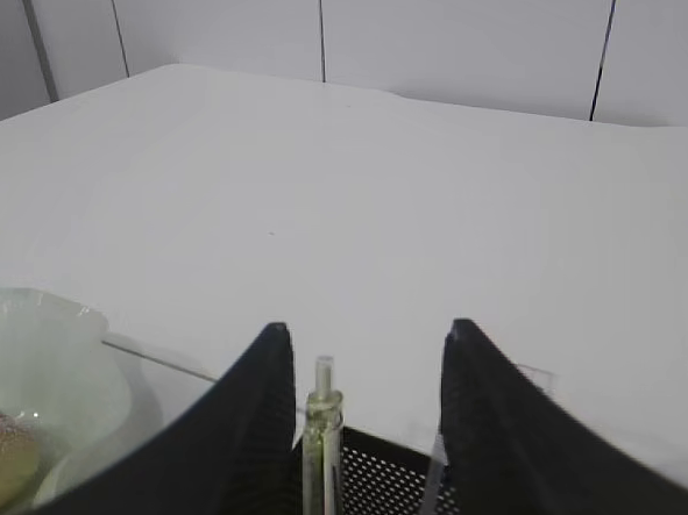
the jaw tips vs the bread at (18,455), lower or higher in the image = Higher.
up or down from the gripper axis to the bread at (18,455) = Down.
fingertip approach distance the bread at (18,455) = 3.8 in.
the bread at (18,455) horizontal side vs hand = Left.
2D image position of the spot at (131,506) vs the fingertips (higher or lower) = Lower.
